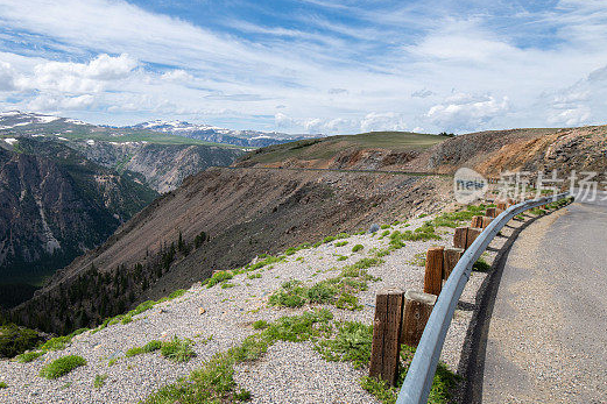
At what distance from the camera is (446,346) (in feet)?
22.1

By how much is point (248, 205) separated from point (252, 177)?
13776mm

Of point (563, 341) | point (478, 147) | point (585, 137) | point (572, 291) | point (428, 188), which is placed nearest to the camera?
point (563, 341)

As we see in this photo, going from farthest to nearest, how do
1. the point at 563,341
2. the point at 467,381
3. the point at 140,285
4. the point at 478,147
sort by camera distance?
the point at 140,285, the point at 478,147, the point at 563,341, the point at 467,381

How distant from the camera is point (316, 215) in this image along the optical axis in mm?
42499

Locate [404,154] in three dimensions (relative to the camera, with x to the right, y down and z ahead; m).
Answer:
(16.26, -8.11, 64.51)

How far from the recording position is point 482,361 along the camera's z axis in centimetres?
622

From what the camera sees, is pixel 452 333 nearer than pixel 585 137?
Yes

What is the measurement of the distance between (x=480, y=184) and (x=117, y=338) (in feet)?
102

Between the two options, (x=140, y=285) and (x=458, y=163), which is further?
(x=140, y=285)

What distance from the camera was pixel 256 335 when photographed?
27.3 ft

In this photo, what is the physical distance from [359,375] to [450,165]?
1994 inches

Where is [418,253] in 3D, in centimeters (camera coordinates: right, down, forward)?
(374, 172, 1325)

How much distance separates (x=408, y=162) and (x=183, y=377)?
2307 inches

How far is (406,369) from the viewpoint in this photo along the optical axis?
6.25 metres

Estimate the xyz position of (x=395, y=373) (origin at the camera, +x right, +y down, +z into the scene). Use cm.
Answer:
(127, 250, 574)

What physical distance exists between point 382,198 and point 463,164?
1960cm

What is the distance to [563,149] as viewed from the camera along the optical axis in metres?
45.1

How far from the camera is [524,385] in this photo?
5564mm

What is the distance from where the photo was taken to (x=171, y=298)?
61.4 feet

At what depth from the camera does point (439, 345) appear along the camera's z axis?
15.6ft

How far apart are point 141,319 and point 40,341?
59265 millimetres
